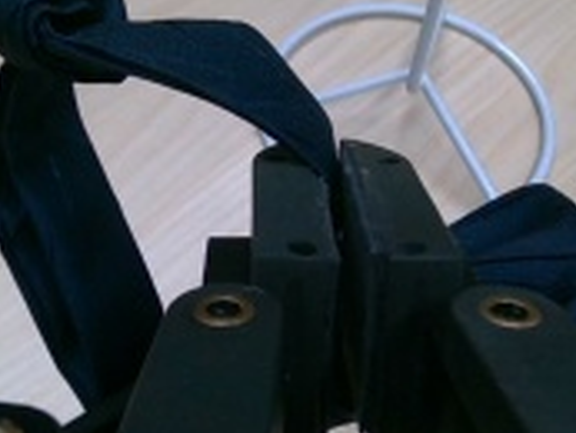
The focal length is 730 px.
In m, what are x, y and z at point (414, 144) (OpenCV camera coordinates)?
(0.058, -0.033, 0.333)

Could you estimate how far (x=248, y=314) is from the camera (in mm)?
77

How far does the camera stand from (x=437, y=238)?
0.089m

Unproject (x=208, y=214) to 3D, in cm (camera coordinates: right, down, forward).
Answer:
(-3.4, -0.1, 30.8)

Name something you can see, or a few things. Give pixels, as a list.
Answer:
- navy bow tie (571, 281)

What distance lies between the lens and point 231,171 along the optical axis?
1.051 feet

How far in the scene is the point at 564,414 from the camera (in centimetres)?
6.2

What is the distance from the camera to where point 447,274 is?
3.33 inches

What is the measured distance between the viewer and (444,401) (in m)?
0.085

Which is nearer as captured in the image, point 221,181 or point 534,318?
point 534,318

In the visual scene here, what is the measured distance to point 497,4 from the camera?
0.384 m

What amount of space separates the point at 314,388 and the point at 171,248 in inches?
8.58

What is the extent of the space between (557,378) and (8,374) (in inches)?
9.58

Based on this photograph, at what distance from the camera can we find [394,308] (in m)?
0.085

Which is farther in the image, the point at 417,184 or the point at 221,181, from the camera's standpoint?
the point at 221,181

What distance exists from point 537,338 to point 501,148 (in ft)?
0.911

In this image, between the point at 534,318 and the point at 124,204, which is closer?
the point at 534,318

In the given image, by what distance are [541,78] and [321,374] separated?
0.310 meters
